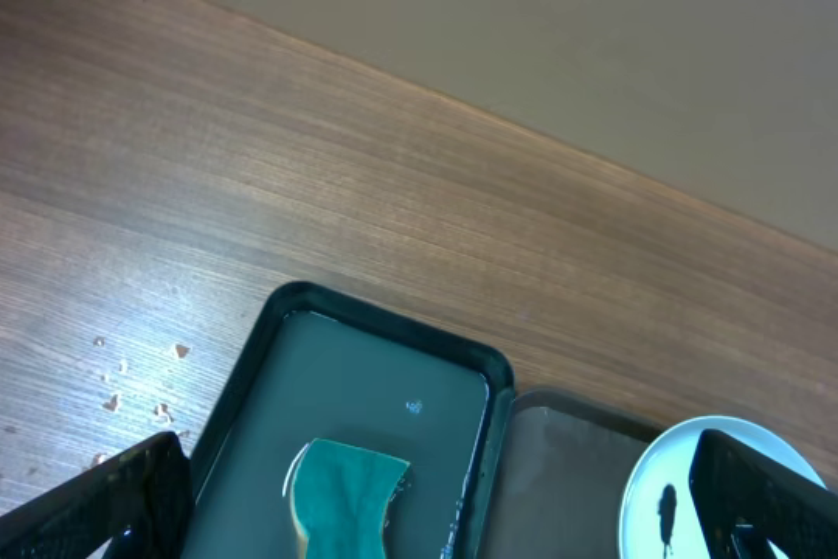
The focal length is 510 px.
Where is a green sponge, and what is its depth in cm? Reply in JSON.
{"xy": [345, 475], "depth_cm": 32.5}
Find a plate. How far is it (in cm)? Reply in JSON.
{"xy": [663, 465], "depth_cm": 37.7}
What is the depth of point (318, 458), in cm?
32.6
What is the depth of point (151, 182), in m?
0.418
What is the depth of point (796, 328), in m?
0.493
